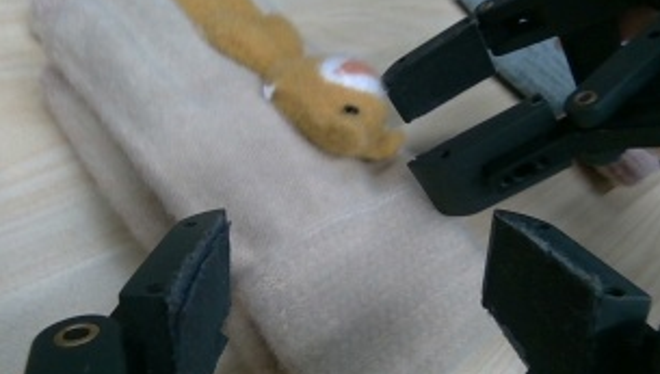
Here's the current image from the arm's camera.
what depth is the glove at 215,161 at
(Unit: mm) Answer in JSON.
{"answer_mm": 139}
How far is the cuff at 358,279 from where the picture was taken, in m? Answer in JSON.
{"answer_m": 0.132}
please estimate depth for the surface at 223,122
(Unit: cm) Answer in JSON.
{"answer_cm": 14.7}
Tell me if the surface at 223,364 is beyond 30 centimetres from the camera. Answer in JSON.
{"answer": false}
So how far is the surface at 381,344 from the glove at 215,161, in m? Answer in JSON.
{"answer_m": 0.071}
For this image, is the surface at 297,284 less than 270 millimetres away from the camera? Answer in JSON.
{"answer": true}
